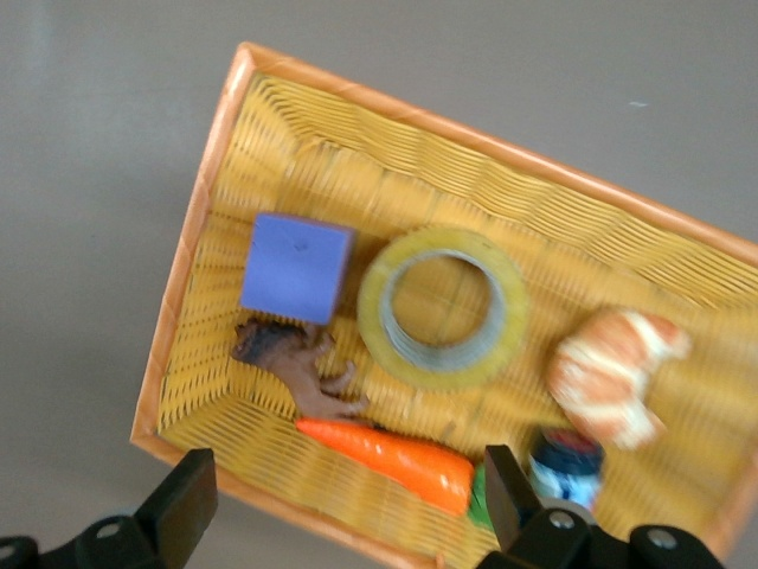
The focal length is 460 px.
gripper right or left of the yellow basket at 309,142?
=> Right
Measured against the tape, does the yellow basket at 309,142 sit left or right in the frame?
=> Left
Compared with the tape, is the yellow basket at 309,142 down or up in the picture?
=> Up
